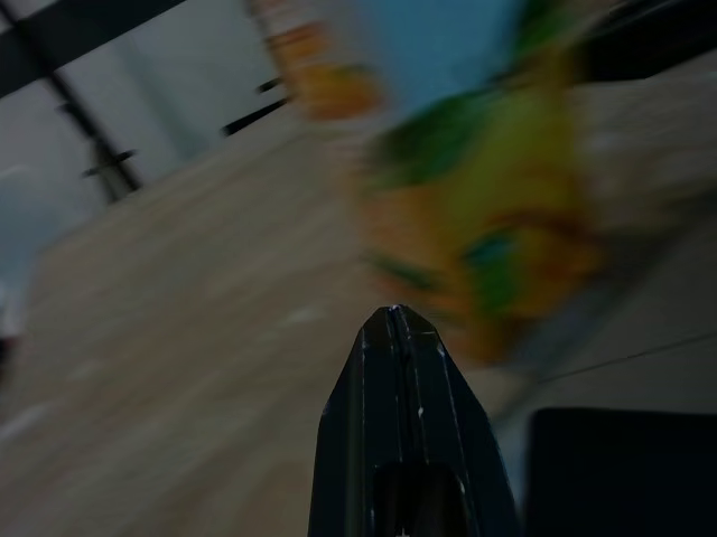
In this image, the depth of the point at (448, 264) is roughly 14 cm.
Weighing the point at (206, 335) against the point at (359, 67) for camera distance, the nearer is the point at (359, 67).
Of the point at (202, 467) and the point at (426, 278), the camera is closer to the point at (426, 278).
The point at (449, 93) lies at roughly 12 cm from the camera.
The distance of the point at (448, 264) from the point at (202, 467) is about 13 cm.
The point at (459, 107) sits 12 cm from the camera.
